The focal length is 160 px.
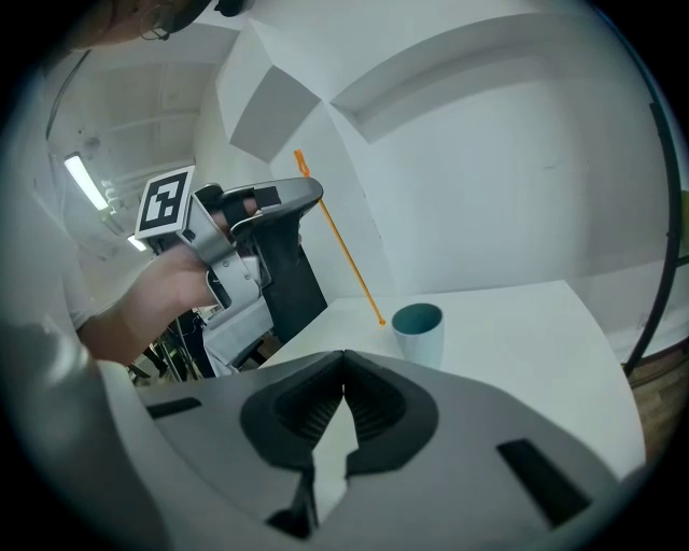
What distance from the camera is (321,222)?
2.014 ft

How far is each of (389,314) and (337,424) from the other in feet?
1.032

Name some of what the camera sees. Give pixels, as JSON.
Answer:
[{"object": "cup", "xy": [418, 333]}, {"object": "stick", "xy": [341, 248]}]

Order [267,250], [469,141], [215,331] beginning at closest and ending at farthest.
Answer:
[267,250] → [469,141] → [215,331]

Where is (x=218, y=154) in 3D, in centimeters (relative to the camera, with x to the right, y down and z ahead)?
(-114.8, -107.6, 105.7)

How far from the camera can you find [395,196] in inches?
22.87

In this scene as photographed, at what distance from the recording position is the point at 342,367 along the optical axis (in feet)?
0.321

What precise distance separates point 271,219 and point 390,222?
1.650 feet

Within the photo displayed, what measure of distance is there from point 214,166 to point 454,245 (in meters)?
2.020

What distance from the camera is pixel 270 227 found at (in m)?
0.174

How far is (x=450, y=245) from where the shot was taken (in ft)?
1.766

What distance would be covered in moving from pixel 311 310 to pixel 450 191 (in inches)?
33.82

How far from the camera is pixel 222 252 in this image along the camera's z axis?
4.70 inches

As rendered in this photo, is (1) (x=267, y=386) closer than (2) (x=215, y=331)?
Yes

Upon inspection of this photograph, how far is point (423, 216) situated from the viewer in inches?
21.78

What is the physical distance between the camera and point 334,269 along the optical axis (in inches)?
26.84

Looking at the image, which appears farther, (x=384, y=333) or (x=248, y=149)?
(x=248, y=149)

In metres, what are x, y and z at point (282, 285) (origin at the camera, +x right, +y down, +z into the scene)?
(-0.372, 0.078, 0.942)
